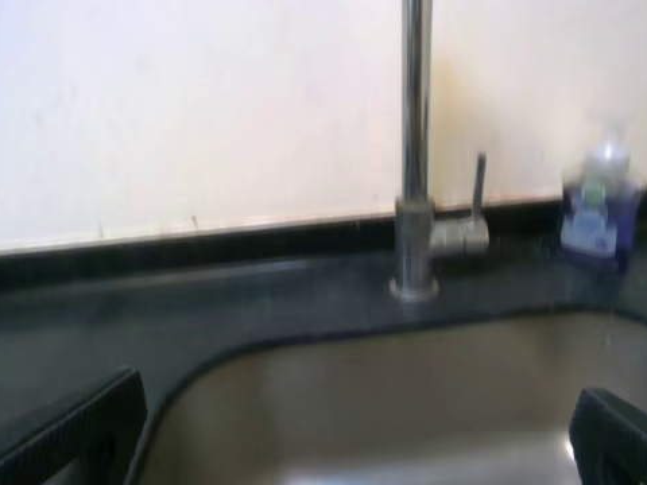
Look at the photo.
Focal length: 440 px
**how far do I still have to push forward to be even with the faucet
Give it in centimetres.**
roughly 30.1cm

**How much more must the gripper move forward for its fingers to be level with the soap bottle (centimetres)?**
roughly 35.3cm

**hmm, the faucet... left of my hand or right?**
right

